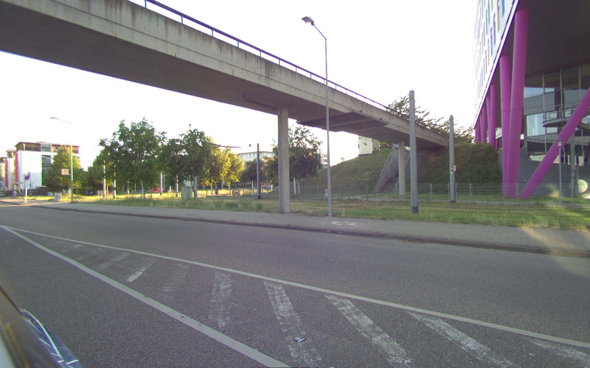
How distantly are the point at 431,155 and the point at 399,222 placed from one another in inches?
1175

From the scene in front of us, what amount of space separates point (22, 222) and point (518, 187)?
105ft

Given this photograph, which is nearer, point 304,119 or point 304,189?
point 304,119

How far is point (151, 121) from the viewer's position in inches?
1147

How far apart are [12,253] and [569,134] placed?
32108 mm

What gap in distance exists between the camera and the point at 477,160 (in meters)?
33.4

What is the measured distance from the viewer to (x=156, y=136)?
29.9 metres

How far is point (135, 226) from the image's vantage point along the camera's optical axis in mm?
12532

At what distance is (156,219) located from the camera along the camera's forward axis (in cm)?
1638

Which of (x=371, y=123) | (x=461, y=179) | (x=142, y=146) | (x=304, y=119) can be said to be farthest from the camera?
(x=461, y=179)

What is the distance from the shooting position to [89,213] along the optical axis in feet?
68.2

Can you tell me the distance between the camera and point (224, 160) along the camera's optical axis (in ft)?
177

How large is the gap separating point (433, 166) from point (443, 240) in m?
30.4

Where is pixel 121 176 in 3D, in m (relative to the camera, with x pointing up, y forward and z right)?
(0.57, 27.96, -15.37)

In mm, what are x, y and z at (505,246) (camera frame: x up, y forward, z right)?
(-1531, 7618, 5352)

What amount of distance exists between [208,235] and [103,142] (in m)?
21.9

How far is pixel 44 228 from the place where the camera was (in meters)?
11.9

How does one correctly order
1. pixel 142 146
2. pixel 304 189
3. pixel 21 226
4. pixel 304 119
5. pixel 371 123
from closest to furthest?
pixel 21 226
pixel 304 119
pixel 371 123
pixel 142 146
pixel 304 189

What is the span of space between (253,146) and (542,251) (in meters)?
29.4

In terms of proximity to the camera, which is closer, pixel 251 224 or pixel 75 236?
pixel 75 236

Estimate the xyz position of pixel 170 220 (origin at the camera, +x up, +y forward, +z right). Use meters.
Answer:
(-1.85, 15.69, -6.14)

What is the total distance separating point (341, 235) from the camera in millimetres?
9969

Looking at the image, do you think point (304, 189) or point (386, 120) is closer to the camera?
point (386, 120)
